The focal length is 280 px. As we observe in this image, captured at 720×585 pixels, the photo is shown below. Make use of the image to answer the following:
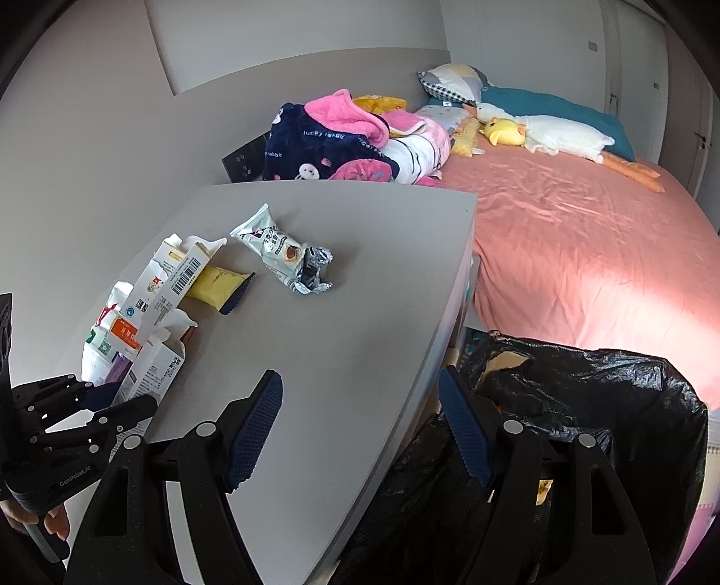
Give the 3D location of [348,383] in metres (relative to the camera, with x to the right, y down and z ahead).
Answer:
(-0.007, 0.050, 0.166)

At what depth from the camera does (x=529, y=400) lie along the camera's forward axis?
0.323 metres

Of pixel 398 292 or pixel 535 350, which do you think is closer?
pixel 398 292

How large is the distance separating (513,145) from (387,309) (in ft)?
4.224

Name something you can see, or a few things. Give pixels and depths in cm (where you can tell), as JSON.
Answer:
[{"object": "wrapper", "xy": [288, 252], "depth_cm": 24.3}, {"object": "black trash bag", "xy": [585, 428]}, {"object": "pink sheet", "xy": [585, 234], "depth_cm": 58.6}]

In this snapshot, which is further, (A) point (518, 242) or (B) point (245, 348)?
(A) point (518, 242)

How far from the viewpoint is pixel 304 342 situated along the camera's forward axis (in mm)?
191

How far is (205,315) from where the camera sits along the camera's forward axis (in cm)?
22.7

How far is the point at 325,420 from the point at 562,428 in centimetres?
40.3

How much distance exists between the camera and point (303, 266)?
19.8cm

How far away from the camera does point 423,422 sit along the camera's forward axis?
9.15 inches

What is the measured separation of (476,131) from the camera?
108.0 cm

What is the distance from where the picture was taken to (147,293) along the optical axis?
0.677 feet

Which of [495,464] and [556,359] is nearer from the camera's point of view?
[495,464]

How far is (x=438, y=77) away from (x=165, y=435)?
1856mm

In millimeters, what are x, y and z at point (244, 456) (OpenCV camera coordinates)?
(-36, 48, 71)

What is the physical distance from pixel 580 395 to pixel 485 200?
63.8 cm

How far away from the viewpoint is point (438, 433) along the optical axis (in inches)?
8.83
